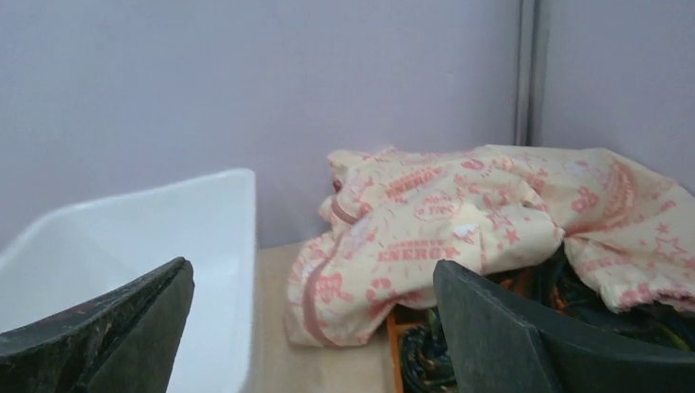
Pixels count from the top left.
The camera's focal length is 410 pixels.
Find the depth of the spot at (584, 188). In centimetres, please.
43.7cm.

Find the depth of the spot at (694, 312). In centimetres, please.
33.3cm.

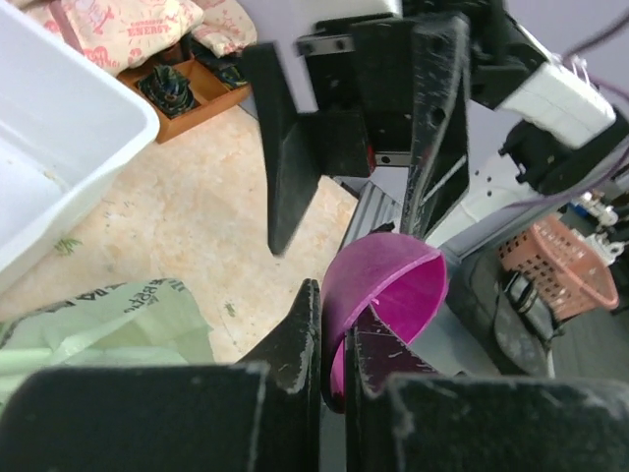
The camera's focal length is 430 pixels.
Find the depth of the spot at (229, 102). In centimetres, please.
80.4cm.

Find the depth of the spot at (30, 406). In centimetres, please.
3.3cm.

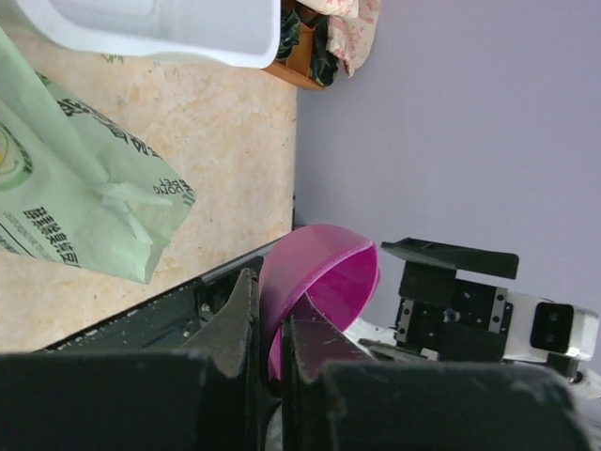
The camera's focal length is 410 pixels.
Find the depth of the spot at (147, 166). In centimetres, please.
28.9cm.

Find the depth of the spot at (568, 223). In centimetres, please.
75.8cm.

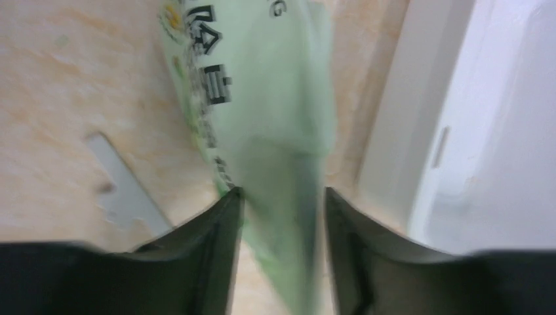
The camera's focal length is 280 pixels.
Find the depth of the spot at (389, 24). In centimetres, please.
38.1cm.

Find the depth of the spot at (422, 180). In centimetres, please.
25.0cm.

